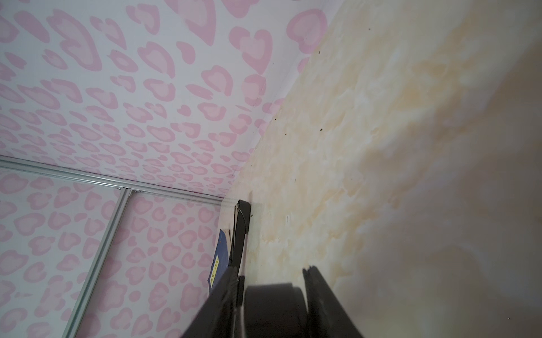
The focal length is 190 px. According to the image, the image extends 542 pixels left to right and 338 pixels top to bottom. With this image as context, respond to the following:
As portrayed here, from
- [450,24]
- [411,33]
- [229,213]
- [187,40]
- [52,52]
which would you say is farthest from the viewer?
[229,213]

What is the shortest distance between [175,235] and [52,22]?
2.344 feet

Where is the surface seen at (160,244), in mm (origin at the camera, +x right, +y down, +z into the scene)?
(-453, 294, 790)

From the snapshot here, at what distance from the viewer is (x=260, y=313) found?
0.073 metres

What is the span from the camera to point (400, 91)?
0.434ft

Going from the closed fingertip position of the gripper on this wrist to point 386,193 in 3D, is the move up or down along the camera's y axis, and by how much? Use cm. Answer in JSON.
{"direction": "up", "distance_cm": 3.6}

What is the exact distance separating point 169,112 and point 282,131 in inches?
12.09

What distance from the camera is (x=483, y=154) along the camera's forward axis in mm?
86

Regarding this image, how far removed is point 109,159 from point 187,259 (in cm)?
47.1

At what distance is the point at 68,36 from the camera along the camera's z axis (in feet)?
1.074

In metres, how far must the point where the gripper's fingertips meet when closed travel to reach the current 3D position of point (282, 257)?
0.156

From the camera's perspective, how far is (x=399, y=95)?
133 mm

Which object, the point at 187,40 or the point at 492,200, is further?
the point at 187,40

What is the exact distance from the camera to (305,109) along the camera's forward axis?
0.265 meters

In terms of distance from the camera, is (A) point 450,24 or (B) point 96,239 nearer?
(A) point 450,24

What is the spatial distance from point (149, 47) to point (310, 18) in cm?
27.7

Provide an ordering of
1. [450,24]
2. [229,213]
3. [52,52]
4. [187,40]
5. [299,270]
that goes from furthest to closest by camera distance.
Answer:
[229,213]
[52,52]
[187,40]
[299,270]
[450,24]

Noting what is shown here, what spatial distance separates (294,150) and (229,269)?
20.1 centimetres

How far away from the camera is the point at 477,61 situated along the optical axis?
0.312ft

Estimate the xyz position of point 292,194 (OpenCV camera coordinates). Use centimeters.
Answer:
(3.0, 3.1, 24.9)

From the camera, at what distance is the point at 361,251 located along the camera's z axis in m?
0.135

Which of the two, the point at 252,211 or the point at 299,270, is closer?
the point at 299,270

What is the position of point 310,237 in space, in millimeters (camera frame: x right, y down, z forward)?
(42, 65, 194)

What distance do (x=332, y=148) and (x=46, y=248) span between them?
99.3 cm

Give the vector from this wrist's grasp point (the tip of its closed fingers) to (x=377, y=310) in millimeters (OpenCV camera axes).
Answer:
(67, 30, 21)

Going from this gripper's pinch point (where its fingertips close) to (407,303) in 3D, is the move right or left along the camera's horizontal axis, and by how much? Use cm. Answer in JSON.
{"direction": "right", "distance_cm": 7.5}

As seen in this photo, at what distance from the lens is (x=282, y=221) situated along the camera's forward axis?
0.259 m
